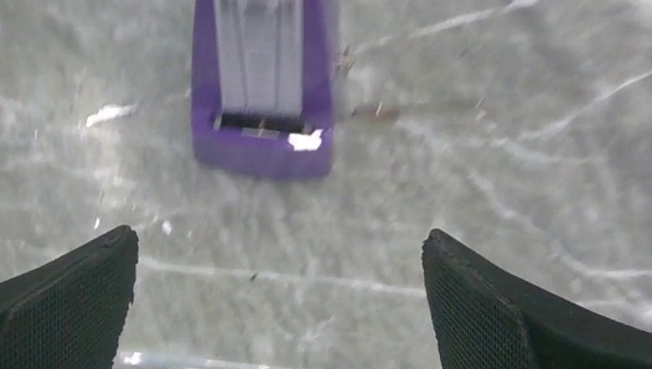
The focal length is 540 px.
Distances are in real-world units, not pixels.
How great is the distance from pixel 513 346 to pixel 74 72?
352 millimetres

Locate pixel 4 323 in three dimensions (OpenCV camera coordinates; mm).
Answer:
(-52, 23, 84)

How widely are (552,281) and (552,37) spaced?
172 millimetres

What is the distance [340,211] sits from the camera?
364 mm

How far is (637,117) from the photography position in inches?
15.33

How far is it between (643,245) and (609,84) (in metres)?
0.115

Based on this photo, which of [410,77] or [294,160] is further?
[410,77]

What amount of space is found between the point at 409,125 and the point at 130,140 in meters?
0.191

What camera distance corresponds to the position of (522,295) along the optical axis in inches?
3.94

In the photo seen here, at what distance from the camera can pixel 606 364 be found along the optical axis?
6.4 cm

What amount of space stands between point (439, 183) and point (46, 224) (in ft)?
0.868

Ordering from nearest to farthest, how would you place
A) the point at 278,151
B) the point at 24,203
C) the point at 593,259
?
1. the point at 278,151
2. the point at 24,203
3. the point at 593,259

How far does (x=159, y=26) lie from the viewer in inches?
14.43

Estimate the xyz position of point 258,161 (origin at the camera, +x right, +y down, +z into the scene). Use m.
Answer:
(-0.042, -0.014, 0.327)

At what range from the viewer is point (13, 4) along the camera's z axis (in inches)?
14.14

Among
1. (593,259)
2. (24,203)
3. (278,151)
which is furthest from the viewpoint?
(593,259)

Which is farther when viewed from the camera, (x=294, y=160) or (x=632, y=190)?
(x=632, y=190)

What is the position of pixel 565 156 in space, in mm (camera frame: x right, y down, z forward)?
(166, -20, 382)

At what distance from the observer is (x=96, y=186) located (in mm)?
351

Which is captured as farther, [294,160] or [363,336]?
[363,336]

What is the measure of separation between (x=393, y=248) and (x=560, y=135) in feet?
0.468

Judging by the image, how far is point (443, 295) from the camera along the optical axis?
133 millimetres

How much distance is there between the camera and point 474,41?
1.264 feet
